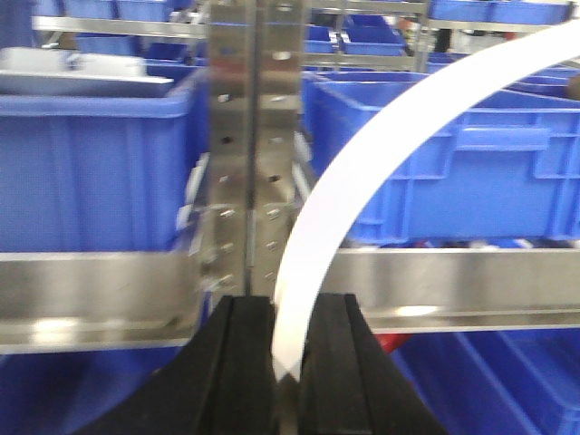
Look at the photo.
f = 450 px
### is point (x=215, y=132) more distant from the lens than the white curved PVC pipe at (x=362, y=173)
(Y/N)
Y.

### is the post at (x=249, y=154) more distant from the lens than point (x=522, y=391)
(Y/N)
N.

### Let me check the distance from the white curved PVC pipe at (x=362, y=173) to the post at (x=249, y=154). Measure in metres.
0.399 m or so.

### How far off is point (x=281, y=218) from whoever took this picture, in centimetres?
The camera is 51.9 cm from point (x=281, y=218).

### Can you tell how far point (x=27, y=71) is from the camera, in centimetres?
41.4 cm or so.

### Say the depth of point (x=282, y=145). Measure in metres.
About 0.504 m from the camera.

